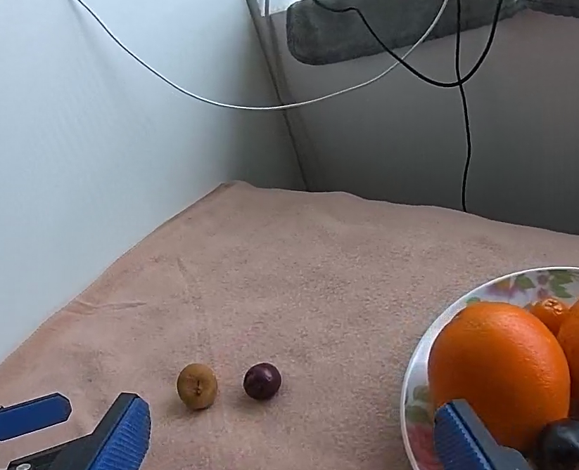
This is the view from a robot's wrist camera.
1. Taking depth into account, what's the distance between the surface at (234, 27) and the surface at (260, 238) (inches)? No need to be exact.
12 inches.
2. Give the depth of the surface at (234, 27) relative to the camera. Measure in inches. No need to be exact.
21 inches.
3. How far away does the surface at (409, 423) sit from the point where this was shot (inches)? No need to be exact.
7 inches.
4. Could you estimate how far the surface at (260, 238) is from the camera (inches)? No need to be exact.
16 inches.
